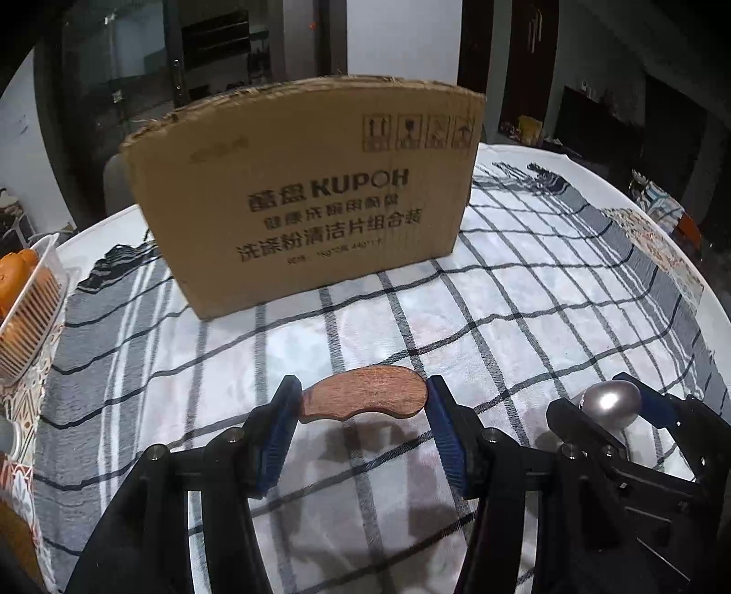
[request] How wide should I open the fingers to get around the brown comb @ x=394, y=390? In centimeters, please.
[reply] 1.9 centimeters
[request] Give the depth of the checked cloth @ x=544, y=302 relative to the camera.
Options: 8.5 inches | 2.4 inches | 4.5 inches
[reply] 8.5 inches
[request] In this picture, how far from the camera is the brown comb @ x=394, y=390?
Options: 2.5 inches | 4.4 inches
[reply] 4.4 inches
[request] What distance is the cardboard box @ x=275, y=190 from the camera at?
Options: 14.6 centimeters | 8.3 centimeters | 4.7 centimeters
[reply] 14.6 centimeters
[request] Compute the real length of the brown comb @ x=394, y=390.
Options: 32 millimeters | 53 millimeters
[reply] 53 millimeters
